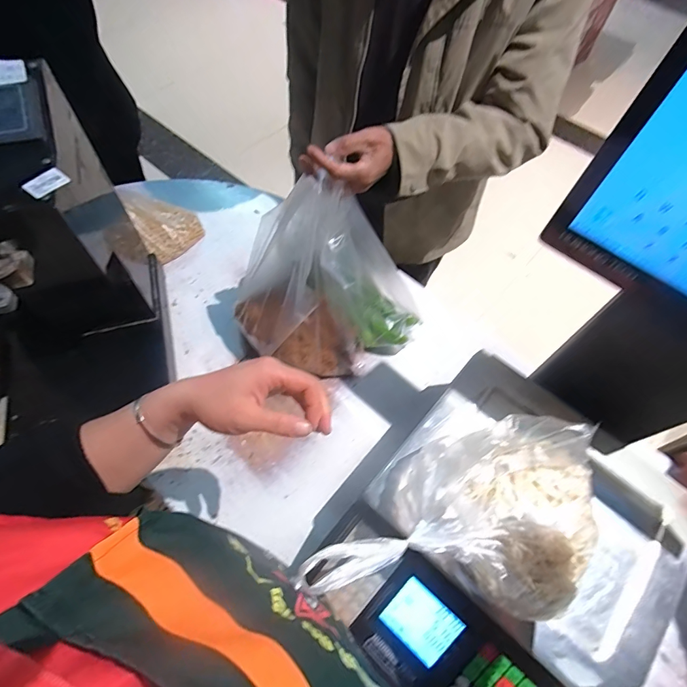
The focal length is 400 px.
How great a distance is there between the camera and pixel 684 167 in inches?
12.75

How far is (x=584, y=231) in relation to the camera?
1.270 ft

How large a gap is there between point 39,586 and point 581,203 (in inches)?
19.50

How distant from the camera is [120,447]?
1.174ft

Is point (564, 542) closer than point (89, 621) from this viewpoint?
No

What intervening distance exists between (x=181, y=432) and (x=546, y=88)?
25.75 inches

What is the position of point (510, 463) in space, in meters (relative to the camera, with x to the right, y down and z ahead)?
(0.192, 0.138, 0.466)

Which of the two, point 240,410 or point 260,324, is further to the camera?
point 260,324

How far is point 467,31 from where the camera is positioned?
1.794 feet

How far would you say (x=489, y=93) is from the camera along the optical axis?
1.945ft

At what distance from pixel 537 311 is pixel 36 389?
5.933 ft

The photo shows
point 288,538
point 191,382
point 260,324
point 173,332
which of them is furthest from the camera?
point 173,332

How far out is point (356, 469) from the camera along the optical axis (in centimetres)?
70.3

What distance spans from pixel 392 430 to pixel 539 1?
64.9 centimetres

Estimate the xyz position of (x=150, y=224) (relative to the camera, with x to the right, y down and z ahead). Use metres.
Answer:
(-0.408, -0.253, 0.858)

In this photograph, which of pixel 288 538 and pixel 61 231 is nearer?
pixel 61 231

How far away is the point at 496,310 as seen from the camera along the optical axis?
1.76m

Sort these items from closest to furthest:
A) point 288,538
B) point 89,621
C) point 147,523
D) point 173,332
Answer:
point 89,621 → point 147,523 → point 288,538 → point 173,332

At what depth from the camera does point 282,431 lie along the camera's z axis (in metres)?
0.34

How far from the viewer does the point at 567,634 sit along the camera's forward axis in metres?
0.46

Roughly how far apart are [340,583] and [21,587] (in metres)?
0.26

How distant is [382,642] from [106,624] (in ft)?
1.35

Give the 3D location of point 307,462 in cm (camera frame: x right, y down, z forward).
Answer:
(-6.1, 20.0, 68.3)
